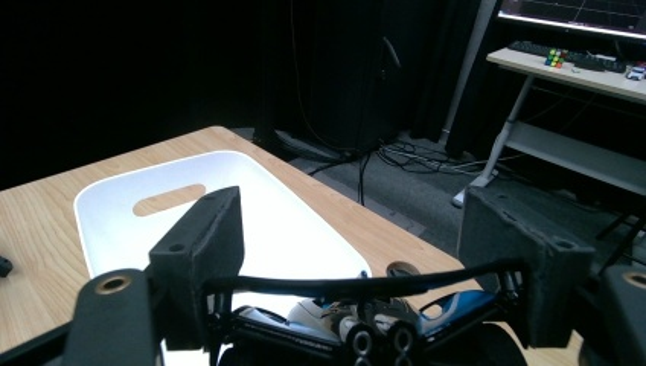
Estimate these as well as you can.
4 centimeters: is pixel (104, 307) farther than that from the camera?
Yep.
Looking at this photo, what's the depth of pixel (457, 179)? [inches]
Roughly 74.0 inches.
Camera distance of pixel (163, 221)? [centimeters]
Roughly 39.5 centimeters.
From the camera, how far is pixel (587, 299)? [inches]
Roughly 2.5 inches.
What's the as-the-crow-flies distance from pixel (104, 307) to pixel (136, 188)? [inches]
Roughly 13.4 inches.
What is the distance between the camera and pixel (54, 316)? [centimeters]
Roughly 36.3 centimeters.
